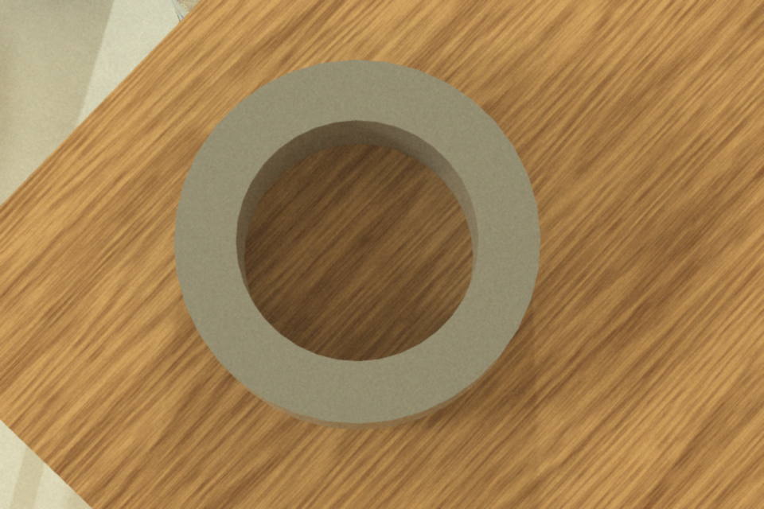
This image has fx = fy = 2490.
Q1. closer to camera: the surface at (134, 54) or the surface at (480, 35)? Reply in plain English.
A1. The surface at (480, 35), by the look of it.

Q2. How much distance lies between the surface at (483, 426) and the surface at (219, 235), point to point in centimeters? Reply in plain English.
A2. My estimate is 11.3 centimetres.

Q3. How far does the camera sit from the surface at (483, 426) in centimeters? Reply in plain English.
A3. Roughly 82.2 centimetres from the viewpoint.

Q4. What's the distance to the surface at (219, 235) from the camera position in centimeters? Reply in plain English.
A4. It's about 78.0 centimetres away.

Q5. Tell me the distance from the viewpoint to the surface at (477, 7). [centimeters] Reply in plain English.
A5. 83.7 centimetres or so.

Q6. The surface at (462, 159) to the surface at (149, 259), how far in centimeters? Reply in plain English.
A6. 11.6 centimetres or so.

